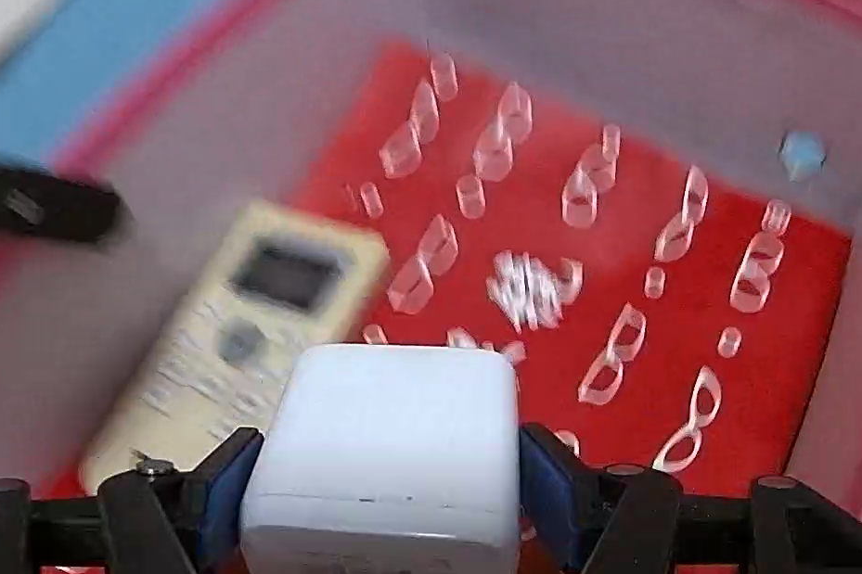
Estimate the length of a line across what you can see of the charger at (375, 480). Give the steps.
Real span ≈ 4.6 cm
Endpoints: (250, 476), (519, 486)
Span in pixels = √((519 - 250)² + (486 - 476)²) = 269 px
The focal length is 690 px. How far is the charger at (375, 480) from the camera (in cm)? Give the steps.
Depth = focal length × real span / span in pixels = 690 × 4.6 / 269 = 11.8 cm
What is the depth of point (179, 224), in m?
0.225
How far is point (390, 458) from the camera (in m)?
0.117
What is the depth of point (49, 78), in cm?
36.8
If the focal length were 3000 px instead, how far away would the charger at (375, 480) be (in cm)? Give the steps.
Depth = focal length × real span / span in pixels = 3000 × 4.6 / 269 = 51.3 cm
